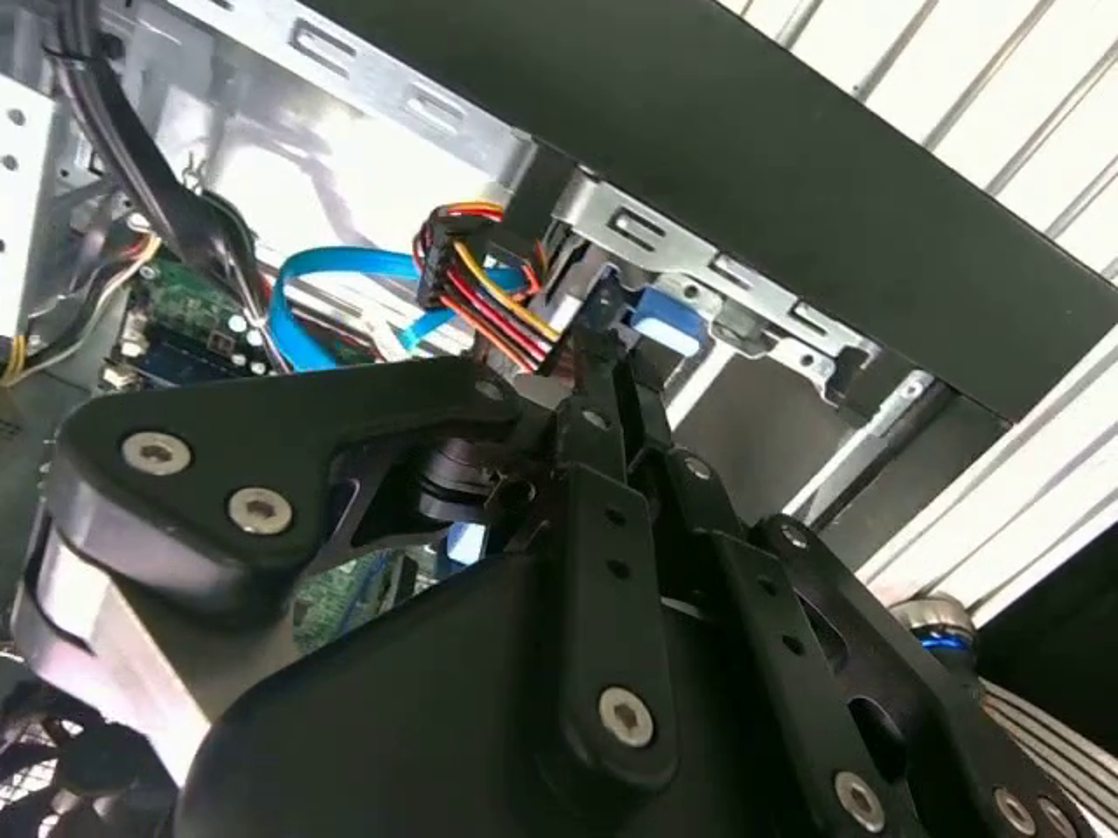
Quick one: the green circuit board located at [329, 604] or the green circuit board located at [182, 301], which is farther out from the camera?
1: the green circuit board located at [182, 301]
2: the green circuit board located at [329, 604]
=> 2
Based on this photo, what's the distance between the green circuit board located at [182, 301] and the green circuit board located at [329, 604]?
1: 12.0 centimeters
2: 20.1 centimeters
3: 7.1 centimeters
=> 2
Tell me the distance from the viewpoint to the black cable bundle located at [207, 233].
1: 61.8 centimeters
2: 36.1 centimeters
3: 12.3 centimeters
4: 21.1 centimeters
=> 4
